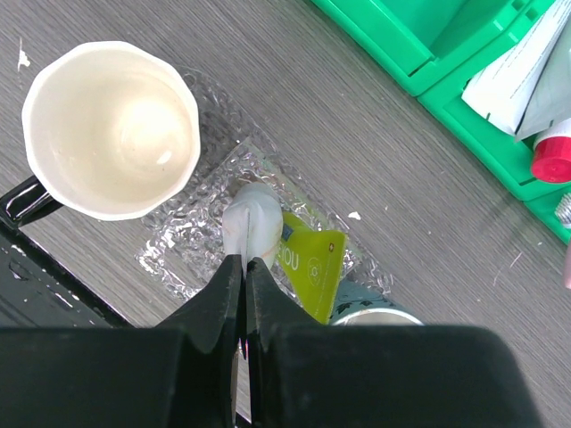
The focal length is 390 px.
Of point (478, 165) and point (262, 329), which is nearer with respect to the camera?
point (262, 329)

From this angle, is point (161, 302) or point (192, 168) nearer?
point (192, 168)

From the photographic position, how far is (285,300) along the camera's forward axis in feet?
0.324

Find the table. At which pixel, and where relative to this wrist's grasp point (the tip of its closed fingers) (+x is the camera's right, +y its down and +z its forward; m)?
(411, 205), offset (0.122, -0.027, 0.185)

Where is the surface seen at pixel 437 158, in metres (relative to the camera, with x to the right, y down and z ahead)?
(0.125, -0.046, 0.331)

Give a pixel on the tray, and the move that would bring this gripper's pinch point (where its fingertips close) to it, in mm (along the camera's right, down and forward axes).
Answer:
(175, 236), offset (-46, -7, 67)

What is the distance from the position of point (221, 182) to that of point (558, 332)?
0.349 metres

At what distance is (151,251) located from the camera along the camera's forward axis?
0.216 meters

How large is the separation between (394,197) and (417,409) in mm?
311

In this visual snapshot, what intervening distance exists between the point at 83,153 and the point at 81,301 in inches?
6.25

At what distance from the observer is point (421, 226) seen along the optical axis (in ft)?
1.105

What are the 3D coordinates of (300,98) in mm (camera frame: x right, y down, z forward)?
(11, -90, 305)

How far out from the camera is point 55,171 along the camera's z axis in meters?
0.175

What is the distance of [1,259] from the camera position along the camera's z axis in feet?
0.915

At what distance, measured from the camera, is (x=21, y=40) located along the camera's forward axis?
26.3 centimetres

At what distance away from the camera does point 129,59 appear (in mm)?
174

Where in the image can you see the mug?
(110, 125)

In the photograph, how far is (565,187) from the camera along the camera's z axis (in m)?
0.294

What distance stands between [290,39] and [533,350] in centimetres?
35.0

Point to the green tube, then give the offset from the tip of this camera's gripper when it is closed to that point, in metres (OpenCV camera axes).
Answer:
(313, 267), offset (0.030, 0.005, 0.032)

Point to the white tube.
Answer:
(251,218)
